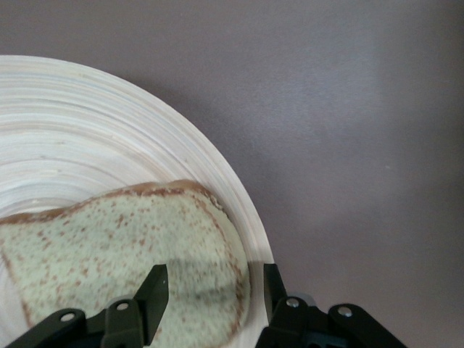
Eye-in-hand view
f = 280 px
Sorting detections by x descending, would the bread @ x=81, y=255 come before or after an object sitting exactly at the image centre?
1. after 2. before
1. after
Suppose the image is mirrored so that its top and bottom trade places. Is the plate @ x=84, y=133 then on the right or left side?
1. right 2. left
2. left
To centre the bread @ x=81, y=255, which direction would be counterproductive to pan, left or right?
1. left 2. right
2. right
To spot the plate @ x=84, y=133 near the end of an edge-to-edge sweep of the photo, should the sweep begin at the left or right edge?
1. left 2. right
2. right
